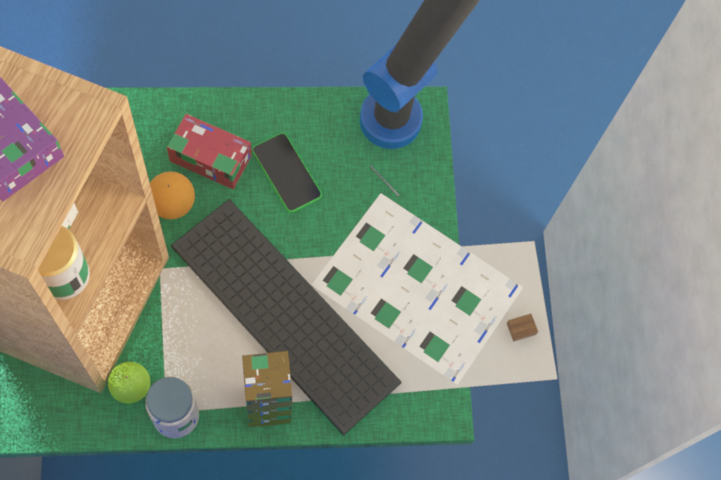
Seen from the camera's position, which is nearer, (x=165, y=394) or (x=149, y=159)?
(x=165, y=394)

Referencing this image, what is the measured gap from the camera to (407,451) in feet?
8.566

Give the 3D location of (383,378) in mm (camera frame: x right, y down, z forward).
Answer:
(37, 227, 1847)

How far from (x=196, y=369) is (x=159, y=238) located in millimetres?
225

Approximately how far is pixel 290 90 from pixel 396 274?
0.396 m

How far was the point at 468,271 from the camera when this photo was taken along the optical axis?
1.942 meters

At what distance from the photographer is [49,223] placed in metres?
1.309

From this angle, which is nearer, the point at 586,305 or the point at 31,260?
the point at 31,260

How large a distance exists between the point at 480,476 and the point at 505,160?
2.656 ft

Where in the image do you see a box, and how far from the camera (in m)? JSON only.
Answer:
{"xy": [209, 151], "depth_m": 1.923}

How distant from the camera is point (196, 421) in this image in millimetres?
1796

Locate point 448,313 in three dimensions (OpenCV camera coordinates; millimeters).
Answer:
(150, 124, 1912)

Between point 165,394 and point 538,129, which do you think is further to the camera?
point 538,129

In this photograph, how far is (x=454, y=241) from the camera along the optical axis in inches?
77.13

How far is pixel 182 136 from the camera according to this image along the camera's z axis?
1.930 m

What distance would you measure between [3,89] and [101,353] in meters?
0.629

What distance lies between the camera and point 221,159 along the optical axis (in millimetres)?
1920

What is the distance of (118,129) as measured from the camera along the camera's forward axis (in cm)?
143.2
